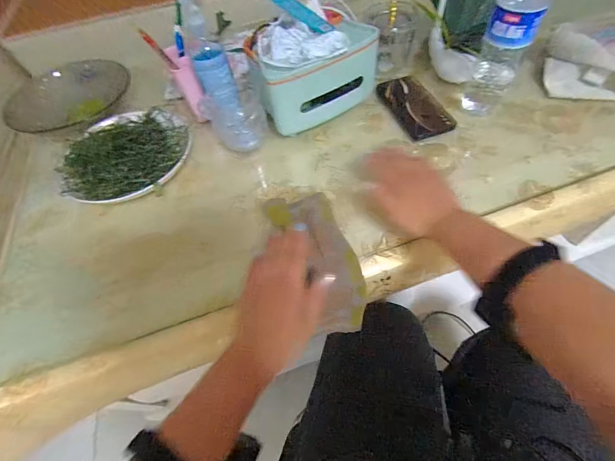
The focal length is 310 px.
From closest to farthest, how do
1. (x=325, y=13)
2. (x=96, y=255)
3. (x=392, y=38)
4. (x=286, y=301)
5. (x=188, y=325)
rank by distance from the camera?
(x=286, y=301) < (x=188, y=325) < (x=96, y=255) < (x=325, y=13) < (x=392, y=38)

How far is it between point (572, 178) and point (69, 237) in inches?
28.81

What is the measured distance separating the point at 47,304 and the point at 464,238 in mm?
517

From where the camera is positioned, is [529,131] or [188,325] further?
[529,131]

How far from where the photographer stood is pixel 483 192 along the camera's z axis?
436 millimetres

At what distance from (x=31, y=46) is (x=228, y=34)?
804 millimetres

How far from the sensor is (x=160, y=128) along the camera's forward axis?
54.1 cm

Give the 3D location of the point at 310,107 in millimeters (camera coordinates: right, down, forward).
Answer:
(5, -197, 489)

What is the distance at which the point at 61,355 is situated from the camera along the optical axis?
365 mm

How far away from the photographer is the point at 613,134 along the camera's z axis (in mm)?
458

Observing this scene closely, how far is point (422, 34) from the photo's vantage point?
575mm

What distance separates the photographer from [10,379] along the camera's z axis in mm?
354

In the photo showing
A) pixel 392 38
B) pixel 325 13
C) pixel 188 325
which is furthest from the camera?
pixel 392 38

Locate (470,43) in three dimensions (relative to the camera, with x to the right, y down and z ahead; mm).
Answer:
(297, -342, 545)

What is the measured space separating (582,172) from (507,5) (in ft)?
0.838

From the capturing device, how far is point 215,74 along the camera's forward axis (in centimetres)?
47.6

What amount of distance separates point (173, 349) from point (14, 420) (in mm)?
186

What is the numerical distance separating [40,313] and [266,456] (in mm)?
485

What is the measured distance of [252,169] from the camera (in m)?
0.501

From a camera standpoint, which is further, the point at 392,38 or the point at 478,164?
the point at 392,38

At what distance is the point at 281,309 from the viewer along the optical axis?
313 millimetres

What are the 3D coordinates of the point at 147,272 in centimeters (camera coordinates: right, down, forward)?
(-22.0, 5.7, 43.4)

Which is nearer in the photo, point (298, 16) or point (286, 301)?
point (286, 301)
